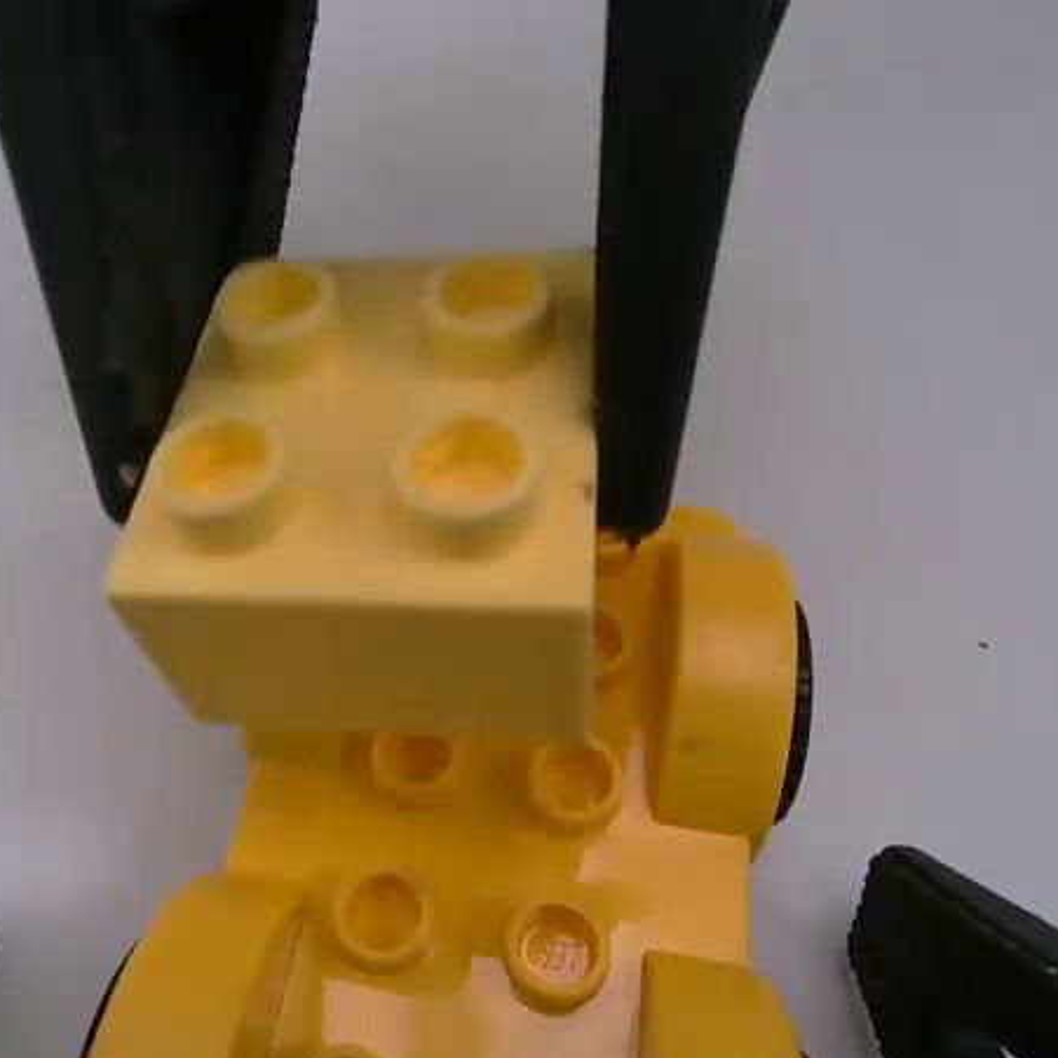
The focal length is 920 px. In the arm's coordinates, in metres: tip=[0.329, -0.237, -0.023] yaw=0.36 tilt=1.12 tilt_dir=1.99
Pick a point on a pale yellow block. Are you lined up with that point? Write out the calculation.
Pale yellow block: at (350, 667)
Where the gripper would land if lowered vertically: (421, 904)
Offset right in the image ≈ 0.000 m
Offset up in the image ≈ 0.004 m
Image right, in the arm's axes = (cos(yaw), sin(yaw)) = (cos(0.36), sin(0.36)) = (0.936, 0.352)
Image up, in the arm's axes = (-sin(yaw), cos(yaw)) = (-0.352, 0.936)
Move = offset right × image right + offset up × image up = 0.000 × (0.936, 0.352) + 0.004 × (-0.352, 0.936) = (-0.001, 0.004) m
Target = tip + move = (0.329, -0.237) + (-0.001, 0.004) = (0.328, -0.233) m
Distance to move = √((-0.001)² + 0.004²) = 0.004 m
Lined up (within 0.02 m)? 0.004 < 0.02, so yes
